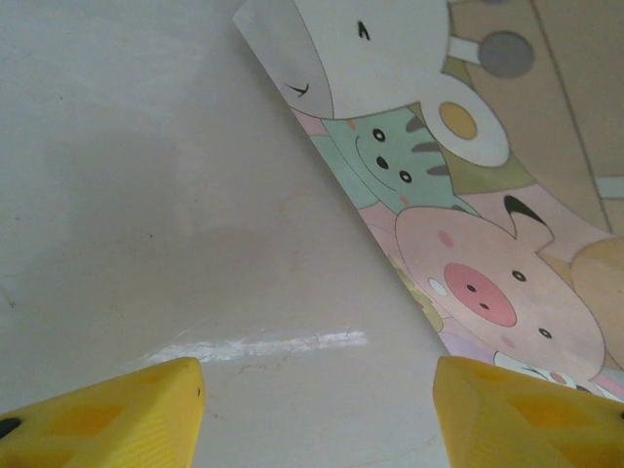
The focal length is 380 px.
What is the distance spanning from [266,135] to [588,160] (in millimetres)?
85

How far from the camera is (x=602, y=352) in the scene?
0.309 feet

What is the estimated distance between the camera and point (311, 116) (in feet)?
0.359

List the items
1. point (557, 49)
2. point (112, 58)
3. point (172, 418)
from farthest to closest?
point (112, 58)
point (172, 418)
point (557, 49)

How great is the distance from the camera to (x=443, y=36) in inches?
2.61

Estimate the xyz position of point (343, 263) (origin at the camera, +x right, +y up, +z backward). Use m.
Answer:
(0.011, -0.011, -0.139)

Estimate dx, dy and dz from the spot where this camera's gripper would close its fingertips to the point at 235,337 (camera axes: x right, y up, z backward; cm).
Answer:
(-2.7, 0.1, -3.2)

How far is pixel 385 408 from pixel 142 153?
0.134 meters

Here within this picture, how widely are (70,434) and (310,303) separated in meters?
0.084

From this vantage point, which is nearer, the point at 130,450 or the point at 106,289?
the point at 130,450

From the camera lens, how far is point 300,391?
0.140 meters

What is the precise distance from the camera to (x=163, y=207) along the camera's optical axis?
0.110m

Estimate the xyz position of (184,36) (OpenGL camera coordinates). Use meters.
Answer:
(-0.036, 0.055, -0.106)

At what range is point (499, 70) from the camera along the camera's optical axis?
2.50 inches

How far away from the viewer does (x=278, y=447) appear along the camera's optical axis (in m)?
0.139

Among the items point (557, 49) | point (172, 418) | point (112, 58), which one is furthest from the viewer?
point (112, 58)

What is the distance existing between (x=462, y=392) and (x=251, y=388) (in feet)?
0.252

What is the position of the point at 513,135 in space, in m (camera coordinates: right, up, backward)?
(0.037, 0.018, -0.070)

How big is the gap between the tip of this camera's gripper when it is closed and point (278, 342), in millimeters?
41

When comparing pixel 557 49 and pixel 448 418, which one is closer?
pixel 557 49

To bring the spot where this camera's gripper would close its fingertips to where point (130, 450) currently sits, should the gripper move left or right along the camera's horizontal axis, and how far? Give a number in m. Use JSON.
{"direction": "left", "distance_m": 0.030}

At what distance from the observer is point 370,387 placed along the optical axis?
0.154 meters

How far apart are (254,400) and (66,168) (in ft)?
0.304

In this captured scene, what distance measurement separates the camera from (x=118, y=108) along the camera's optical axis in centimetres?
10.1

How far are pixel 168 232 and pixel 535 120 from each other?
0.311 feet

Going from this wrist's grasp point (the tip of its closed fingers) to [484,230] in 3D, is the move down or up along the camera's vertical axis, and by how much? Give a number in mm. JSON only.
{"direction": "up", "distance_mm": 36}

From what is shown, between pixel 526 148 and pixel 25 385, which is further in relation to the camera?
pixel 25 385
